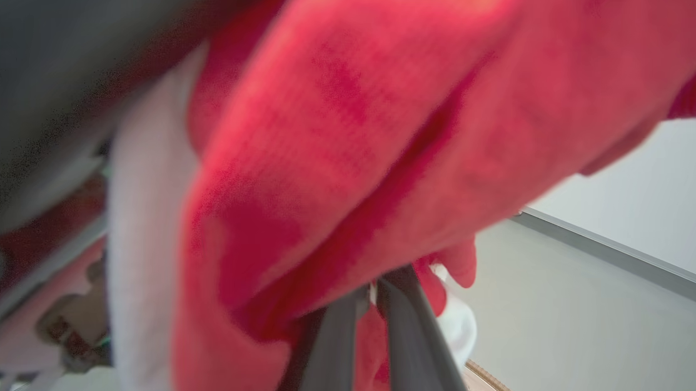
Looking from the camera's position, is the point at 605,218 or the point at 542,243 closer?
the point at 605,218

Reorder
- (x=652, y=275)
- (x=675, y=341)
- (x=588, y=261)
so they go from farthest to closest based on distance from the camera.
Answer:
1. (x=588, y=261)
2. (x=652, y=275)
3. (x=675, y=341)

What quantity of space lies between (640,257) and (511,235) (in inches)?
10.65

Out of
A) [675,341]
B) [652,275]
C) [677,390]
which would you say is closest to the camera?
[677,390]

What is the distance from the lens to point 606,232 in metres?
0.64

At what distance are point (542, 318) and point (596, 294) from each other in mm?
143

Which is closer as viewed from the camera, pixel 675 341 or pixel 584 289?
pixel 675 341

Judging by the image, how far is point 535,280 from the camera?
2.228 feet

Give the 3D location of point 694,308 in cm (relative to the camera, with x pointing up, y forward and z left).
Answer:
(-23.0, 55.9, -70.4)

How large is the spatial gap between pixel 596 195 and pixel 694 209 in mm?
155

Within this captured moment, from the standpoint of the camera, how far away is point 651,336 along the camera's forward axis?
53.2cm

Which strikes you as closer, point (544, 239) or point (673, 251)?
point (673, 251)

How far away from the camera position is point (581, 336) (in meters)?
0.56

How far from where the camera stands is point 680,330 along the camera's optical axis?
0.53 meters

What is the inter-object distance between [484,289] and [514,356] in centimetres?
15.7

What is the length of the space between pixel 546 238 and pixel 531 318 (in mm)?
267

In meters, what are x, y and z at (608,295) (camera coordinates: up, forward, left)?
(-0.215, 0.616, -0.558)

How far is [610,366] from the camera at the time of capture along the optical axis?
506mm

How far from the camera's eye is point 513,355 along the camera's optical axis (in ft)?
1.82

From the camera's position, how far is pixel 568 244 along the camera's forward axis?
0.75m

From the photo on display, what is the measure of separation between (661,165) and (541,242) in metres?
0.32

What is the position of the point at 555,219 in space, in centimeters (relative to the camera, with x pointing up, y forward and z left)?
(-5.8, 71.7, -50.3)

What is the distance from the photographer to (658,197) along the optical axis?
535mm
